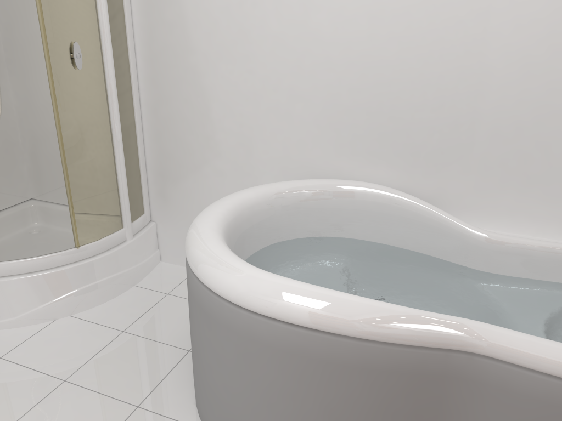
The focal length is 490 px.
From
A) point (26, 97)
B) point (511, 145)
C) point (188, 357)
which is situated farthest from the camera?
point (26, 97)

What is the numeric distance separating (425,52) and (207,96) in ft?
3.19

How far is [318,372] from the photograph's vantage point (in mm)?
1225

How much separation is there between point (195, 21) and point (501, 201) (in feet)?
4.90

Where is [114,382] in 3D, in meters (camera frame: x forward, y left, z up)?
(1.82, 0.62, -0.64)

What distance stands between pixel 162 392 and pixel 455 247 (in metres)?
1.20

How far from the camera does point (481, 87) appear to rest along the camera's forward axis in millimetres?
1797

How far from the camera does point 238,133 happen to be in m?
2.25

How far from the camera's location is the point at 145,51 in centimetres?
229

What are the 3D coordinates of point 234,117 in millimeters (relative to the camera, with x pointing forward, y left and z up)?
(2226, 215, 428)

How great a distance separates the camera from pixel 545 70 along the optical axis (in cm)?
170

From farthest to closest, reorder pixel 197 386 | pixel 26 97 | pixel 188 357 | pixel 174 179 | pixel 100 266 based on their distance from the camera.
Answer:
1. pixel 26 97
2. pixel 174 179
3. pixel 100 266
4. pixel 188 357
5. pixel 197 386

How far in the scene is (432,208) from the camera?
1843 mm

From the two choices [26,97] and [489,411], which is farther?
[26,97]

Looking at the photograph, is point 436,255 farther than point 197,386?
Yes

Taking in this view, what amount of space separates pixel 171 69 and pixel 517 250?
165 cm

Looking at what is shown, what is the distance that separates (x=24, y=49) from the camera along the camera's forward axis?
254 centimetres

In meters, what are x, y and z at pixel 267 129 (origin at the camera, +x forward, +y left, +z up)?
(2.18, 0.06, 0.36)

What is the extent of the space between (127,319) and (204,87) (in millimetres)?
1113

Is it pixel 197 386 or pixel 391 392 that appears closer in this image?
pixel 391 392

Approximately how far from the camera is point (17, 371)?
1.87 m

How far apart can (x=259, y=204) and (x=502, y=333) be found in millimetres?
968

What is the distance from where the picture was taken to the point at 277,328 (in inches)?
47.9
